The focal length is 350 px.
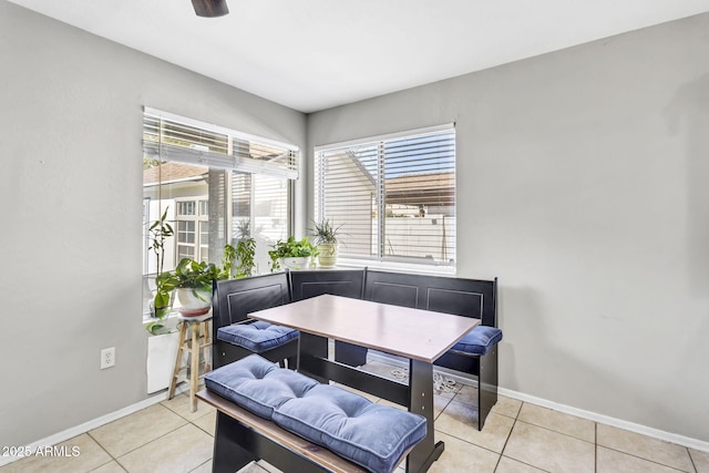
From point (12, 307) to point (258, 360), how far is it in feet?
4.66

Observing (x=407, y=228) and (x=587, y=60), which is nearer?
(x=587, y=60)

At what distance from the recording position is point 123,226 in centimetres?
237

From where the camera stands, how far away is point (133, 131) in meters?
2.41

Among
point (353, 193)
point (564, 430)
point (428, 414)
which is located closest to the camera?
point (428, 414)

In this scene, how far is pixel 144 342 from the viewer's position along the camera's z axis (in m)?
2.48

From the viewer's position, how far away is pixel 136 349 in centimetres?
244

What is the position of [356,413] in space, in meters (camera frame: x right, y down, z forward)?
(0.01, 0.73, 1.42)

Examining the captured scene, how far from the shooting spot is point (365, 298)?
10.2ft

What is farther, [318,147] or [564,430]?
[318,147]

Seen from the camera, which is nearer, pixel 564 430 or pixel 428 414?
pixel 428 414

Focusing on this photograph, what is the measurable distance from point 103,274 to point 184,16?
1689mm

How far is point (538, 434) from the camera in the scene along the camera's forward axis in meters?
2.16

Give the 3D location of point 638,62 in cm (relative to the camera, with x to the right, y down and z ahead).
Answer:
(179, -109, 219)

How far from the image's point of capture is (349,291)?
10.3 ft

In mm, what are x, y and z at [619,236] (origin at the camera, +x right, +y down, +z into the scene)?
(1714, 0, 2246)

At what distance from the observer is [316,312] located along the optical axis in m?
2.20

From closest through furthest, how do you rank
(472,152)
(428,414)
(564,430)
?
(428,414) < (564,430) < (472,152)

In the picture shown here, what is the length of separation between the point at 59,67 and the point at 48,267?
1.21 meters

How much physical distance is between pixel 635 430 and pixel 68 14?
4265mm

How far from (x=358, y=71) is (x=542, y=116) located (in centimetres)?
142

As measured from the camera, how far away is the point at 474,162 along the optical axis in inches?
110

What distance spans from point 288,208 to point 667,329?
10.5ft
